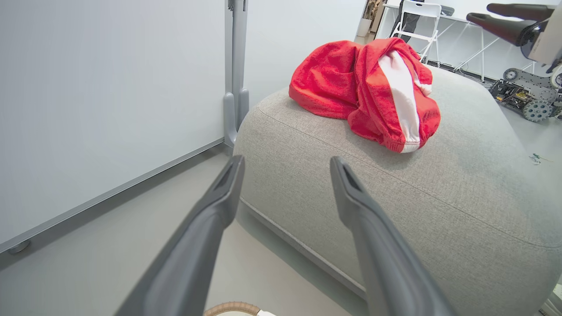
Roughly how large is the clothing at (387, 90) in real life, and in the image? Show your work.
True size ≈ 22.5 cm
Opposite edges: (311, 53), (440, 116)
Size in the image = √((440 - 311)² + (116 - 53)²) = 144 px
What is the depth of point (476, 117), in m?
0.459
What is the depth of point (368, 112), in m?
0.299
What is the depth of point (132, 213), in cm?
53.7
